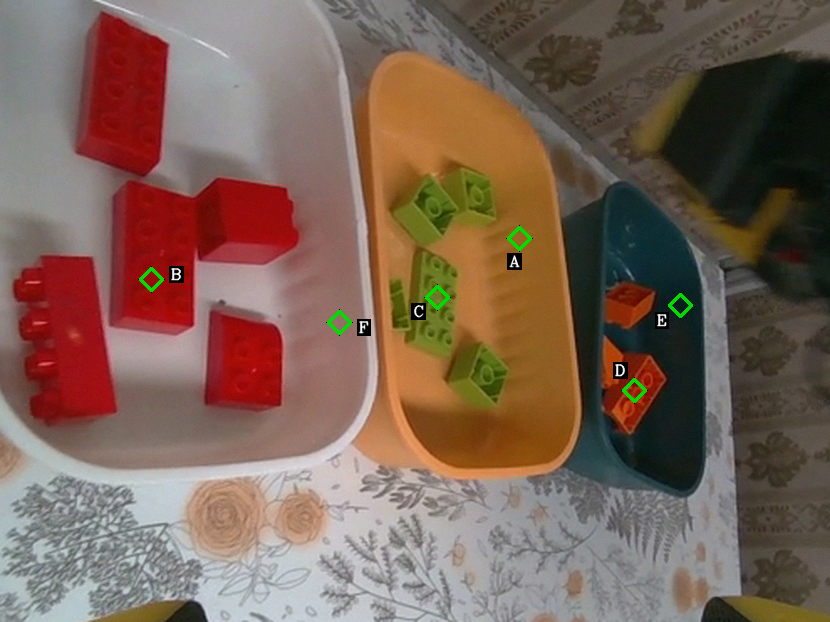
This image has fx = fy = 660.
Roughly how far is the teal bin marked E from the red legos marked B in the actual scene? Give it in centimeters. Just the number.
46.9
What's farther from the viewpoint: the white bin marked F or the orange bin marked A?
orange bin
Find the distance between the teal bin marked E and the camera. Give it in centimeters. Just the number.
60.1
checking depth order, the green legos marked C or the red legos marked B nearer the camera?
red legos
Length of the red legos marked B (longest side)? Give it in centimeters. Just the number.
6.5
